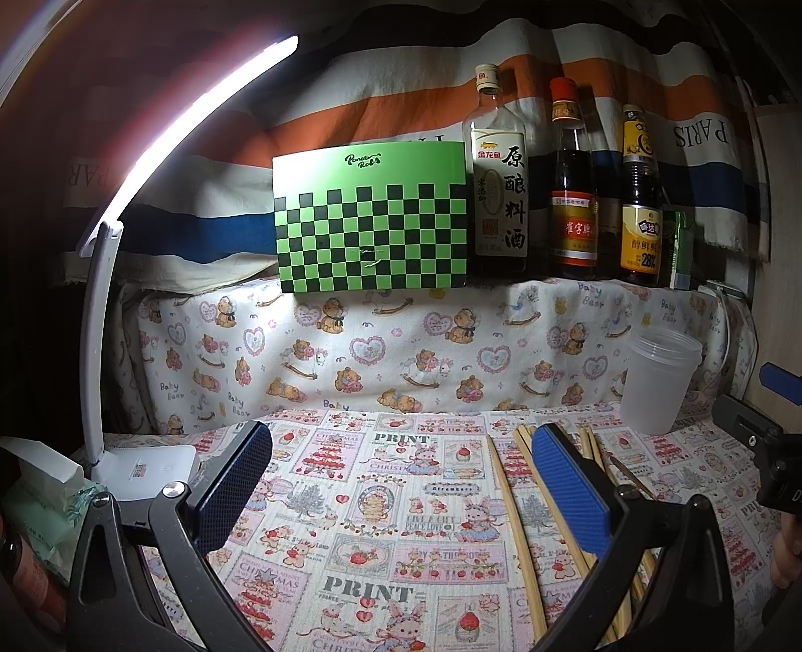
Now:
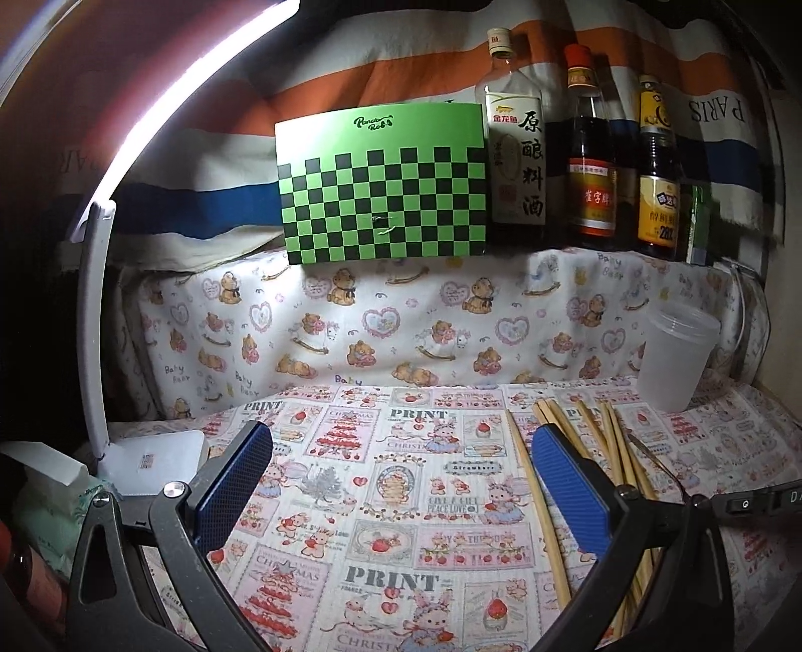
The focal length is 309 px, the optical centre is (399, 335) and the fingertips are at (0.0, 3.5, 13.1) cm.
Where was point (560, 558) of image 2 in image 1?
[534, 575]
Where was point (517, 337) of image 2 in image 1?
[498, 365]
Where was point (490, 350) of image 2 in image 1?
[473, 378]
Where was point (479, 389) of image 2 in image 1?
[461, 416]
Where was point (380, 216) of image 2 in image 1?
[367, 250]
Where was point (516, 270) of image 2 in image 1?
[496, 300]
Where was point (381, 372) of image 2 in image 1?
[367, 398]
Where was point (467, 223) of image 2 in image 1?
[449, 256]
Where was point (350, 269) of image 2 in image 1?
[339, 299]
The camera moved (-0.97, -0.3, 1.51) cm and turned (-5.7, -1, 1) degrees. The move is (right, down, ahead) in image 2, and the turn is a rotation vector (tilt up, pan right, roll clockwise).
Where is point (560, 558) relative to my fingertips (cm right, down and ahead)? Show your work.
Same point in image 1: (534, 575)
Lens distortion: noticeable, but triangulation still works here
With the camera's turn undone = (534, 575) rotated by (5.7, 1, -1) degrees = (535, 528)
Disparity in y = 528 - 558 = -30 px
Pixels from centre = 528 - 335 = 193 px
Depth = (focal length * move down - pixels from centre * move ahead) / disparity = (309 * (-0.3) - 193 * 1.51) / (-30) = (-92.7 - 291.43) / (-30) = -384.13 / (-30) = 12.8 cm
Right of the camera: about 9.6 cm
Down from the camera: about 13.3 cm
From the fingertips = (right, down, depth) - fingertips = (9.6, 13.3, 12.8) - (0.0, 3.5, 13.1) = (9.6, 9.8, -0.3) cm
Between the fingers? no
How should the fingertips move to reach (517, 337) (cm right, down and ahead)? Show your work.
Same point in image 1: (498, 365)
Lens distortion: too large to triangulate
Depth: about 30.3 cm
Right of the camera: about 12.2 cm
Down from the camera: about 0.2 cm
From the fingertips = (right, down, depth) - fingertips = (12.2, 0.2, 30.3) - (0.0, 3.5, 13.1) = (12.2, -3.3, 17.2) cm
Between the fingers? no
